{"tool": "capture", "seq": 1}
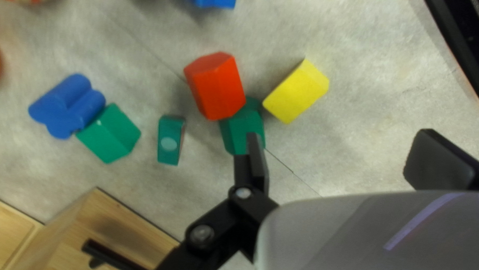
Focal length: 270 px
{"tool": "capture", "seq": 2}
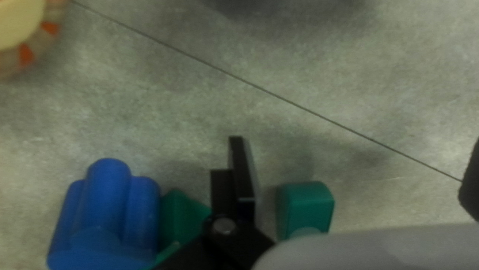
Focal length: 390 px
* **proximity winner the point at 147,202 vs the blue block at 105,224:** The blue block at 105,224.
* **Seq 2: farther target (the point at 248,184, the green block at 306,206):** The green block at 306,206.
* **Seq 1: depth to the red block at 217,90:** 0.199 metres.
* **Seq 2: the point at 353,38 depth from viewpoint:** 0.153 metres.
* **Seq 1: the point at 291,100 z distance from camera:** 0.199 metres.
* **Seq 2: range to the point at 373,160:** 0.196 metres.
